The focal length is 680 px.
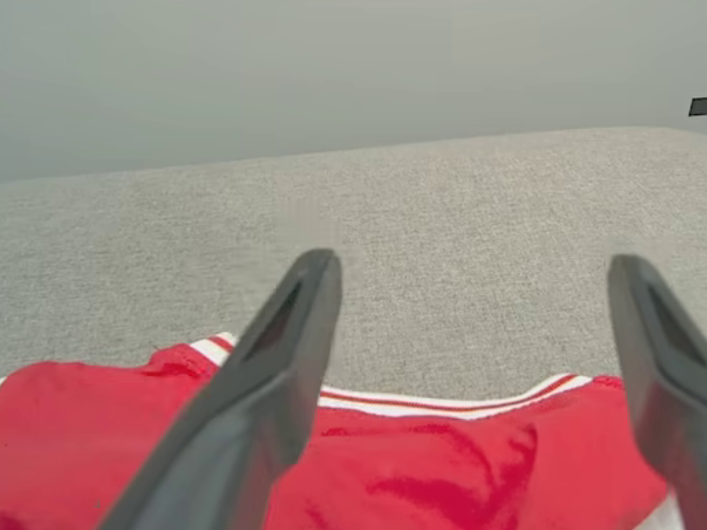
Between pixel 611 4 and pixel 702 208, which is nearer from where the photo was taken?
pixel 702 208

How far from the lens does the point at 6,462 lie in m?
0.205

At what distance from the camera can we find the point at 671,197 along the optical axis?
0.360 meters

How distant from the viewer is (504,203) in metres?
0.358

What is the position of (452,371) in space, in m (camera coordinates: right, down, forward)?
(0.039, 0.042, 0.268)

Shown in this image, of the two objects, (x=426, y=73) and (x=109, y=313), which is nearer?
(x=109, y=313)

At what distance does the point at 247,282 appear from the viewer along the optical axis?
318mm

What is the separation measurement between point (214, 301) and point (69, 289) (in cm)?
6.7

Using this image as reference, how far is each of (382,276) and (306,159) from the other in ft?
0.421

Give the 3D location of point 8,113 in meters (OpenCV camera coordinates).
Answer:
(-0.286, -0.128, 0.594)

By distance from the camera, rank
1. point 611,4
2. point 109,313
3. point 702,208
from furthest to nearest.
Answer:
1. point 611,4
2. point 702,208
3. point 109,313

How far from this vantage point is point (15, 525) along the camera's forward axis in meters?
0.178

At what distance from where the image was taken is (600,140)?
0.418 metres

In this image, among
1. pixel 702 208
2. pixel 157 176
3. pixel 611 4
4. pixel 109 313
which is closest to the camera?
pixel 109 313

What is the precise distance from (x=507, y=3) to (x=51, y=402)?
17.34 inches

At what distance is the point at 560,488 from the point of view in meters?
0.195

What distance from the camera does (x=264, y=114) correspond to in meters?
0.586

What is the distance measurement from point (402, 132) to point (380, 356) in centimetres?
35.5

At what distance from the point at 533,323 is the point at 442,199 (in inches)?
4.14

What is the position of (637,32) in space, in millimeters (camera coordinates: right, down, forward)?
(241, -198, 535)

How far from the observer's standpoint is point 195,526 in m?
0.068

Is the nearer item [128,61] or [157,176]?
[157,176]
